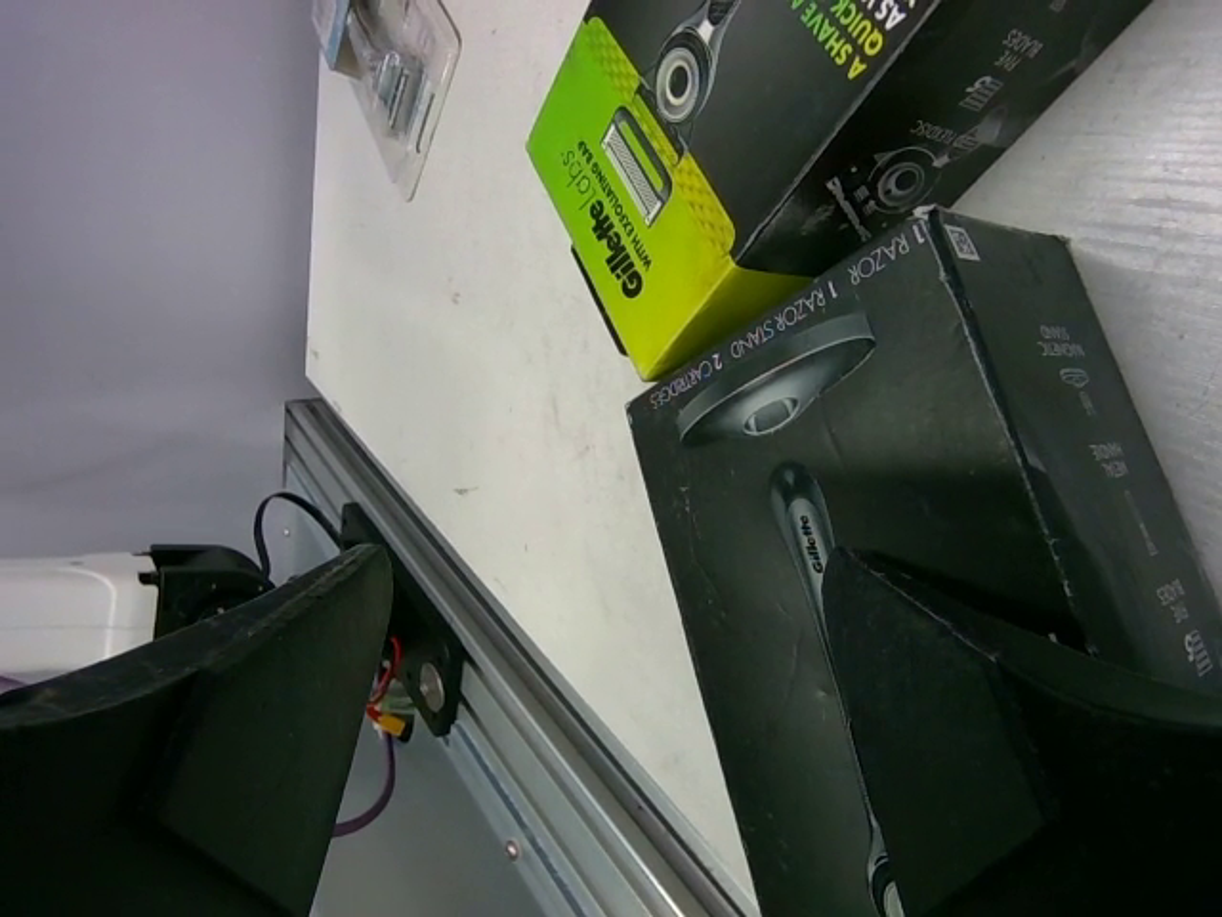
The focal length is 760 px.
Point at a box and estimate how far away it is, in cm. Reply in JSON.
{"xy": [927, 415], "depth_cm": 13.3}
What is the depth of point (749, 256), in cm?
16.7
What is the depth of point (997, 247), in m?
0.14
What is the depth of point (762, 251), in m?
0.17
